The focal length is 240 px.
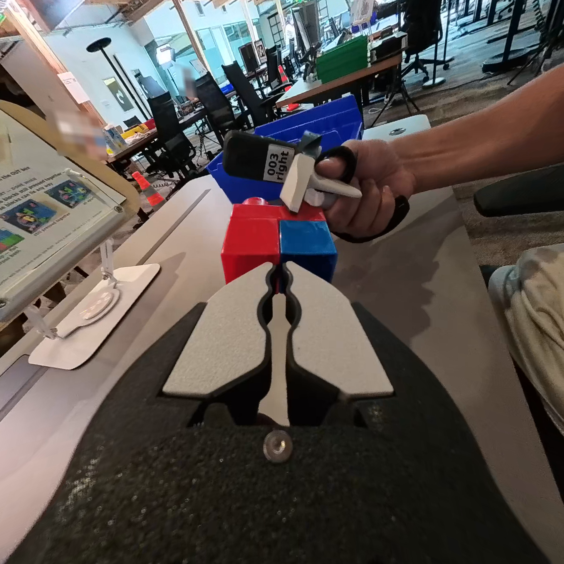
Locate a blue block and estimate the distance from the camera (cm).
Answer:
[306, 241], 14.3 cm

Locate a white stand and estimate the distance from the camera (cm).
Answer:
[132,294], 43.6 cm

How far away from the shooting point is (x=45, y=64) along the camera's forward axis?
3825 mm

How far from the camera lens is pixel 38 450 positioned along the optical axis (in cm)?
27.1

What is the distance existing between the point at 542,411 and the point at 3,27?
729.2 centimetres

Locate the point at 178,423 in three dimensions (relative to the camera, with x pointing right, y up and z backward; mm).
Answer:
(-25, -34, -56)

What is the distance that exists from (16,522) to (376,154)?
0.49m

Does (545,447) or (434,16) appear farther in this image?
(434,16)

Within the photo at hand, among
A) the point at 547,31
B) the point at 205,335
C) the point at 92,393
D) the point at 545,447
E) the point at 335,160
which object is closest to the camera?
the point at 205,335

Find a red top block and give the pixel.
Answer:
[268, 210]

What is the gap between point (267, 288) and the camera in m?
0.10

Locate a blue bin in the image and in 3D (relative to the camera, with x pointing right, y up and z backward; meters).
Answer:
(284, 129), at (0.007, 0.377, -0.584)

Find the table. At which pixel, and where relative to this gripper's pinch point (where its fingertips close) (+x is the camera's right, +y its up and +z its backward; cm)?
(397, 320), offset (11.4, -4.7, -8.9)

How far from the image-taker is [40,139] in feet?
1.18

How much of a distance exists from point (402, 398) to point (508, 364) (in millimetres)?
185

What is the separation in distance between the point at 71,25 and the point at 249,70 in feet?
12.94

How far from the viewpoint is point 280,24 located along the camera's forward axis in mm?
4840

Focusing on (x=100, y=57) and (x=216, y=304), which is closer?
(x=216, y=304)

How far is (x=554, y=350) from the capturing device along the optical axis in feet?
0.84

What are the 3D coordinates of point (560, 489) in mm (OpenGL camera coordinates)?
(248, -185, -211)

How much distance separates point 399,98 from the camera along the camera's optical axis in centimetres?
297.0

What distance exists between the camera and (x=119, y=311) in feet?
1.34
